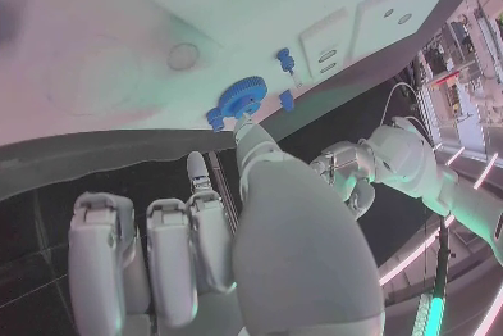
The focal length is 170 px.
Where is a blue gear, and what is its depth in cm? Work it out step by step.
Pixel: (242, 98)
Opposite edges: (220, 110), (265, 87)
Size in the image = sqrt((265 - 220)**2 + (110 - 87)**2) = 51 px
Real size ~ 5.7 cm
Distance = focal length * real size / size in the image = 170 * 5.7 / 51 = 19.0 cm
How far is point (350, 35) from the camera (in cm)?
14.9
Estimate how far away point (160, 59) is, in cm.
9.9
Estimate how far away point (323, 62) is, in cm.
19.4
